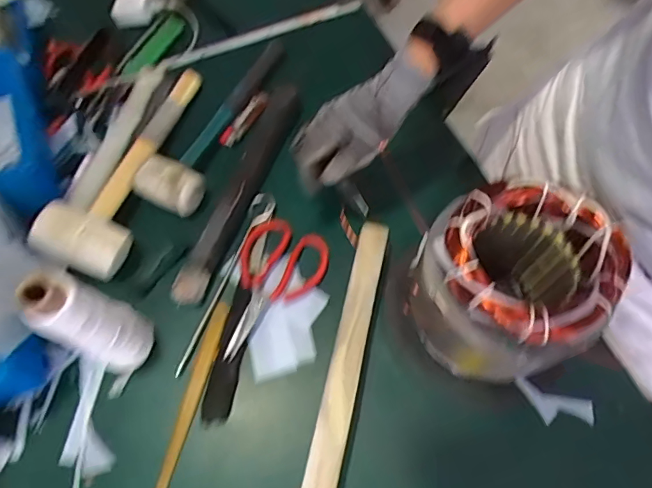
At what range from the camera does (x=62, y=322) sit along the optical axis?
356 millimetres

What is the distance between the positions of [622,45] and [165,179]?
17.62 inches

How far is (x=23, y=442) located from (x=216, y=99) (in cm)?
45.2

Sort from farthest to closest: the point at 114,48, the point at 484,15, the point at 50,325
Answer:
1. the point at 114,48
2. the point at 484,15
3. the point at 50,325

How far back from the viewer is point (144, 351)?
467mm

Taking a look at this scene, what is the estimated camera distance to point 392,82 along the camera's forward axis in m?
0.420

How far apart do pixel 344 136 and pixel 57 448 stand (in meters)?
0.415

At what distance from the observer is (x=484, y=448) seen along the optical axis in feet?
1.453

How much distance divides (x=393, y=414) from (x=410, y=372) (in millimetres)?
44

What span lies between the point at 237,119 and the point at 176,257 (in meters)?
0.196

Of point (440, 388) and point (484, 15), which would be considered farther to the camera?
point (440, 388)

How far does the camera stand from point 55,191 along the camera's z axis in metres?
0.532

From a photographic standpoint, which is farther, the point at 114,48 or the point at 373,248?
the point at 114,48

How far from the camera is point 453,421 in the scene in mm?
446

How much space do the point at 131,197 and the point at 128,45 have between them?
0.915 ft

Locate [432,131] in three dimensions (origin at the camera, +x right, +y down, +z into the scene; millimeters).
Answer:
(134, -141, 581)

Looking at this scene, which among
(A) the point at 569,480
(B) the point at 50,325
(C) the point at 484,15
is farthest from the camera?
(A) the point at 569,480

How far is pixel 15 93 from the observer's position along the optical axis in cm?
55.5

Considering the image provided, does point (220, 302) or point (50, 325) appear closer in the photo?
point (50, 325)

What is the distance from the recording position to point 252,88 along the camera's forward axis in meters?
0.608

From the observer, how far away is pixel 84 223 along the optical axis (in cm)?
48.4

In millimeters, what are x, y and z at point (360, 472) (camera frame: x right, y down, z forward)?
(32, 211, 426)

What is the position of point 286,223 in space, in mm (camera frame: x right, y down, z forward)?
(-45, -23, 531)
